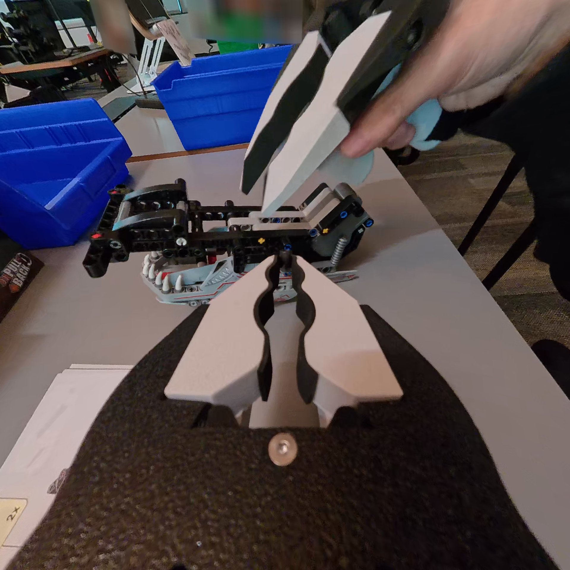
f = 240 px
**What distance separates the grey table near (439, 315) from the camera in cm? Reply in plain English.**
Somewhere near 19.1 cm.

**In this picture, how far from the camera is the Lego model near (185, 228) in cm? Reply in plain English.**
Around 13.3 cm.

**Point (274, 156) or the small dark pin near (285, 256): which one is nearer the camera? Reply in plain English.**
That would be the small dark pin near (285, 256).

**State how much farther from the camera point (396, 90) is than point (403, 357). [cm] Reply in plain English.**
About 4.7 cm.

